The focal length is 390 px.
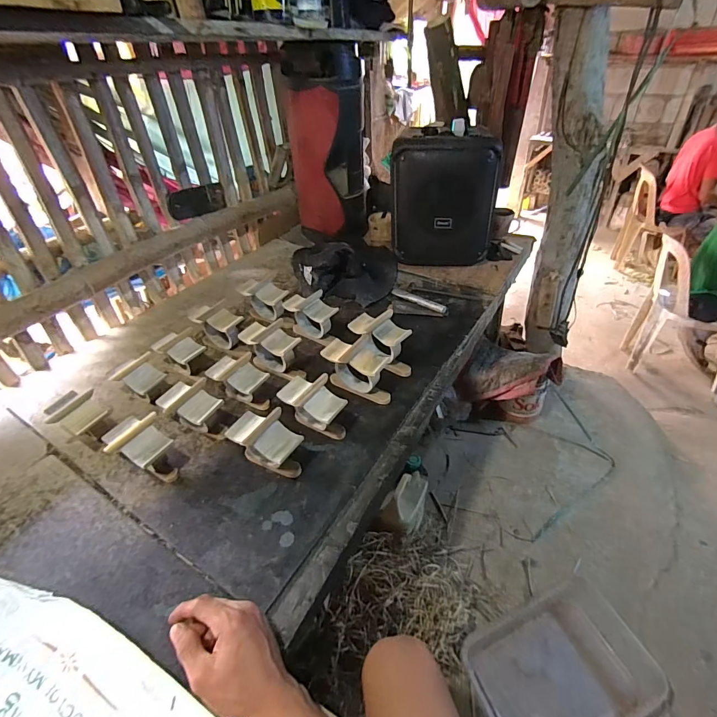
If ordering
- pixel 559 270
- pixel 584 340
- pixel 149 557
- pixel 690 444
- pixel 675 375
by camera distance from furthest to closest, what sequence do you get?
pixel 584 340
pixel 675 375
pixel 690 444
pixel 559 270
pixel 149 557

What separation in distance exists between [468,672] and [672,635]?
1.633 ft

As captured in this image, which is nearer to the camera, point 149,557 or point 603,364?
point 149,557

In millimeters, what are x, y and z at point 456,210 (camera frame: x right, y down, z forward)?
(263, -396, 1003)

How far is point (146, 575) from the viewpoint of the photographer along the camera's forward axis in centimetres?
54.2

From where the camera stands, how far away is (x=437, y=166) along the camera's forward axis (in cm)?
93.6

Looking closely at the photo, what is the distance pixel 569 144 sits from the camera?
3.299 ft

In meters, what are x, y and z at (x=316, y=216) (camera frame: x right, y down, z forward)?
(-0.124, -0.444, 1.204)

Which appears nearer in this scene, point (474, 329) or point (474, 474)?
point (474, 329)

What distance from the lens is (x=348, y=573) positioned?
34.50 inches

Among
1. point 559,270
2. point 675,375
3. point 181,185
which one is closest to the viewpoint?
point 181,185

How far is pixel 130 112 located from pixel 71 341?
1.757ft

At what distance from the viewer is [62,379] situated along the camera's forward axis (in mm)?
954

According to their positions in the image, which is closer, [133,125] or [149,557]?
[149,557]

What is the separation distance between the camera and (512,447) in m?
1.339

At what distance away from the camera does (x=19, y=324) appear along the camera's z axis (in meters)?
0.838

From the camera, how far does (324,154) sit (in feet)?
3.551

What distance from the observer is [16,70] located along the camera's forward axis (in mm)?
713

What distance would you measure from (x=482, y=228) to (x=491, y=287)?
168mm

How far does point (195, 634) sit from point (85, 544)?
267 millimetres

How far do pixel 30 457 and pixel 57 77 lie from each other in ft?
2.339

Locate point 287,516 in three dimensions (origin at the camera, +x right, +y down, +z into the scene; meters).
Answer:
(-0.098, 0.224, 0.576)

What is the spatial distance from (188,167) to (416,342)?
2.490 feet
